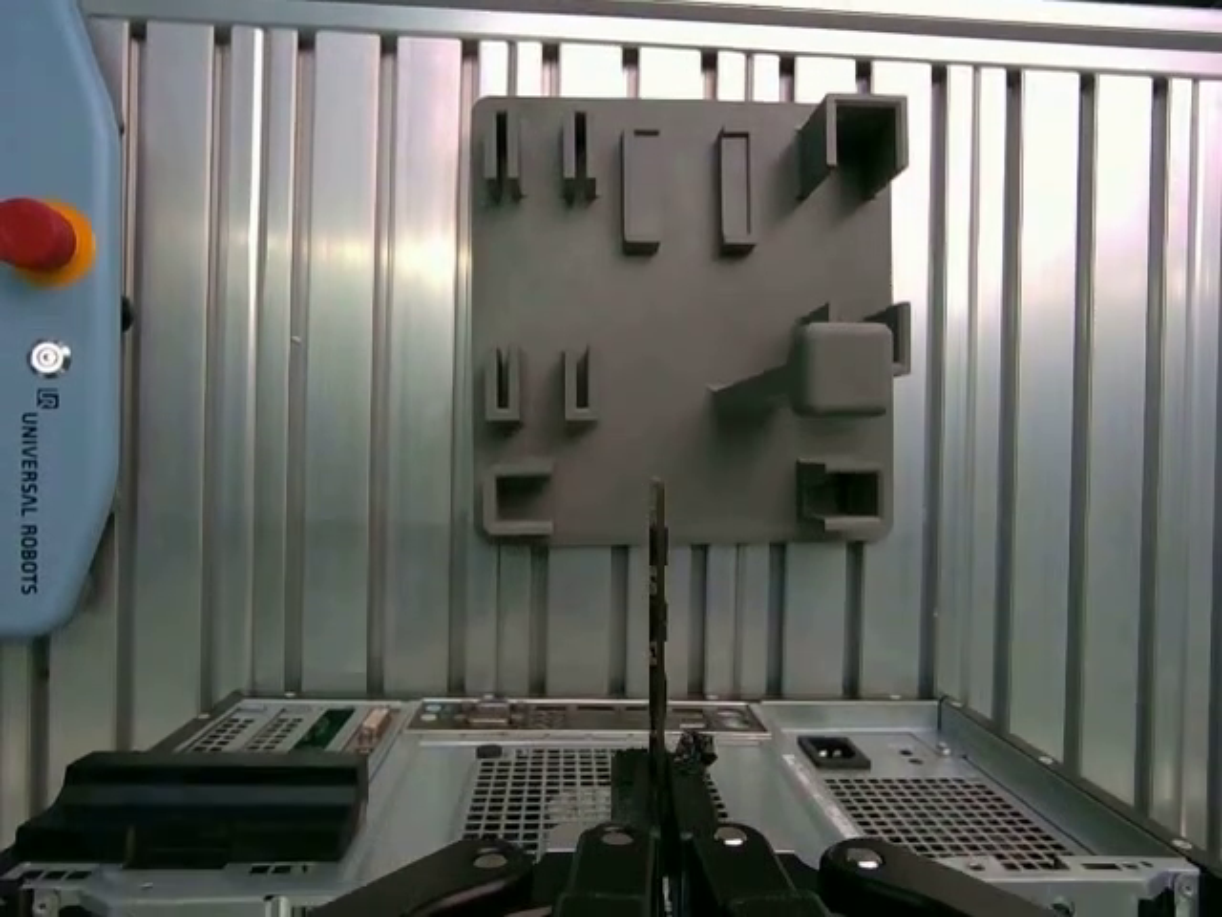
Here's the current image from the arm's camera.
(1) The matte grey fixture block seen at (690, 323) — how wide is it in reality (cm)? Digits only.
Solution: 20.2
